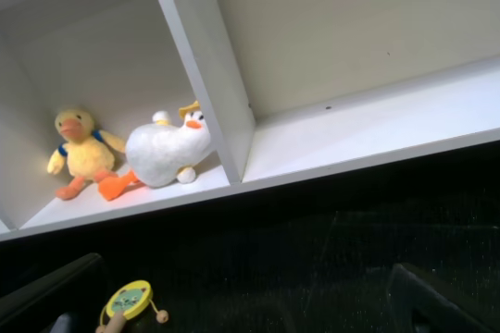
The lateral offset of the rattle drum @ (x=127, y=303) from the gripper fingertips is 6 in to the left.
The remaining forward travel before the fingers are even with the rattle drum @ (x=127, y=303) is 4 in.
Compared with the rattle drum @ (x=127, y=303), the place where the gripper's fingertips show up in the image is higher.
